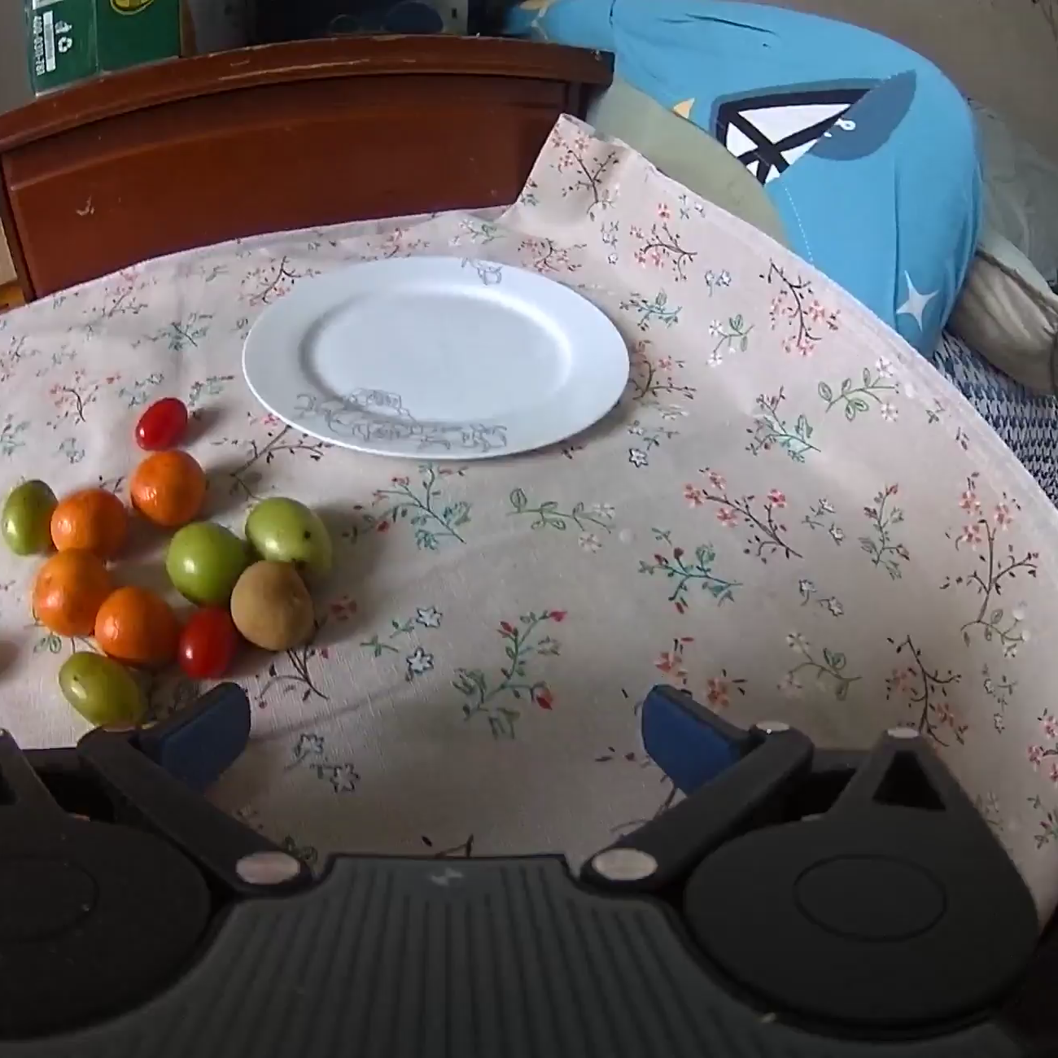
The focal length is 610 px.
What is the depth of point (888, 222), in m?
0.194
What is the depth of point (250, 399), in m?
0.296
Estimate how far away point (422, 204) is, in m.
0.428
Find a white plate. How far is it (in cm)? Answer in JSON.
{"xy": [428, 358], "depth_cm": 31.5}
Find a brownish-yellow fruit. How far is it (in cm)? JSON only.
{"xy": [270, 596], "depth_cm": 18.8}
